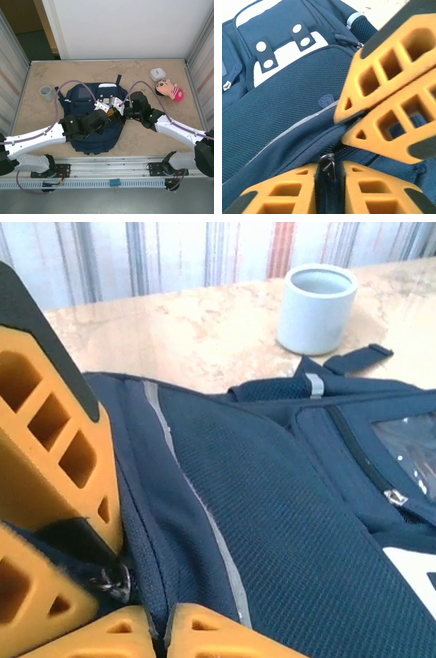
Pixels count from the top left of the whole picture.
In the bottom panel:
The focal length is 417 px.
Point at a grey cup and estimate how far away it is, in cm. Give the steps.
Pixel: (316, 307)
Edges: (280, 304), (349, 315)
Size in pixels = sqrt((349 - 280)**2 + (315 - 304)**2) = 70 px
True size ~ 7.3 cm
Distance from the camera = focal length * true size / size in pixels = 417 * 7.3 / 70 = 43.5 cm
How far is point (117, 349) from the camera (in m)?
0.506
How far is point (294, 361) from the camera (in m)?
0.472
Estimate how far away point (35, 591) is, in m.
0.076
